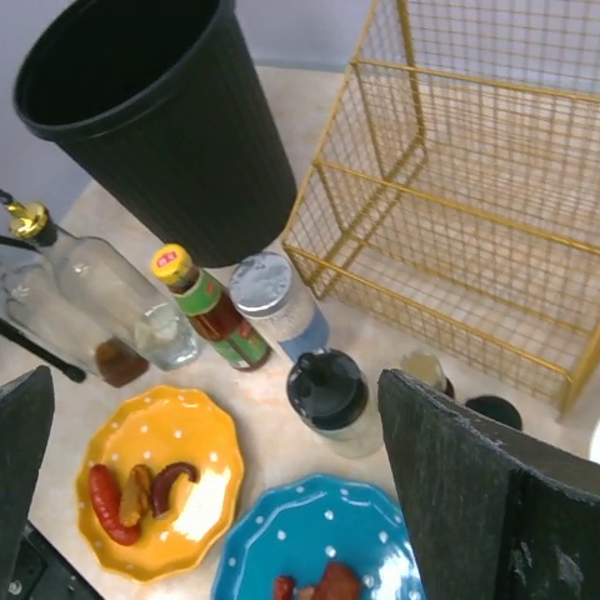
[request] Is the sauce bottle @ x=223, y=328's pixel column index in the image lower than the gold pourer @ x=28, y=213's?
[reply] no
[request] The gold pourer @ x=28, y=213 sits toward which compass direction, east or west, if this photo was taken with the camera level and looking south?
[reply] east
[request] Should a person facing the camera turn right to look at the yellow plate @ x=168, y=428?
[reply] yes
